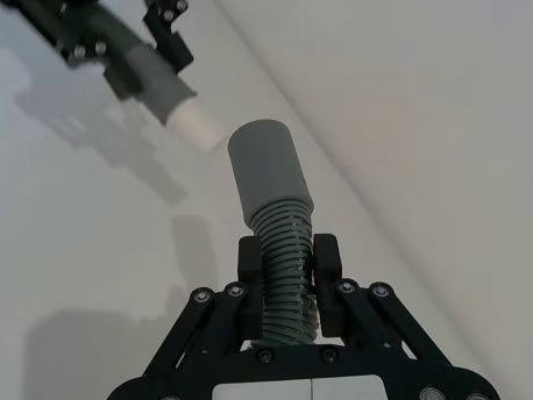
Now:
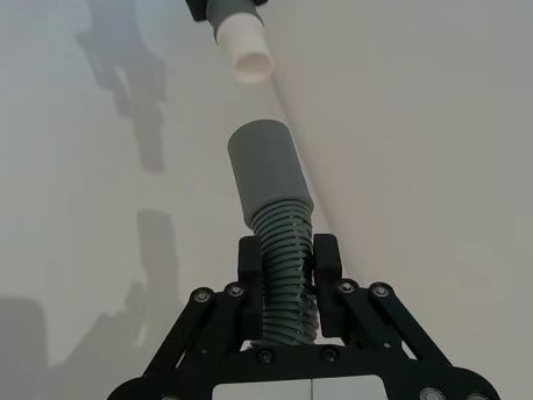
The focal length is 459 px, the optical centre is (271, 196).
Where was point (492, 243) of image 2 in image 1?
[489, 127]
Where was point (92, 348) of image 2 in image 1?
[85, 356]
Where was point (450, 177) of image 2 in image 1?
[428, 71]
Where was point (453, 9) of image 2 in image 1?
out of view
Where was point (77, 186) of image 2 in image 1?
[25, 197]
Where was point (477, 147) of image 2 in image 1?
[447, 29]
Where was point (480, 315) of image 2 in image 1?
[494, 205]
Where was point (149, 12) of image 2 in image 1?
out of view
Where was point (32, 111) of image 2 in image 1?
out of view
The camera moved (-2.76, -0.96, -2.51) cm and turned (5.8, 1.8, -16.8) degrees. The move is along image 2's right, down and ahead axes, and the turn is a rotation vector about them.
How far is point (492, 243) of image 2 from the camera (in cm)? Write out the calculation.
Same point in image 1: (489, 127)
Lens distortion: small
Without the rotation = (489, 127) rotated by (-5.8, -1.8, 16.8) degrees = (475, 236)
Shift in x = 475 - 492 = -17 px
Pixels from centre = 475 - 271 = 204 px
Depth = (focal length × move right - pixels from centre × move ahead) / shift = (459 × (-2.76) - 204 × (-2.51)) / (-17) = (-1266.84 - (-512.04)) / (-17) = -754.8 / (-17) = 44.4 cm
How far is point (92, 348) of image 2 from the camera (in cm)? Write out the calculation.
Same point in image 1: (85, 356)
Lens distortion: small
Without the rotation = (85, 356) rotated by (-5.8, -1.8, 16.8) degrees = (14, 345)
Shift in x = 14 - 92 = -78 px
Pixels from centre = 14 - 271 = -257 px
Depth = (focal length × move right - pixels from centre × move ahead) / shift = (459 × (-2.76) - (-257) × (-2.51)) / (-78) = (-1266.84 - 645.07) / (-78) = -1911.91 / (-78) = 24.5 cm
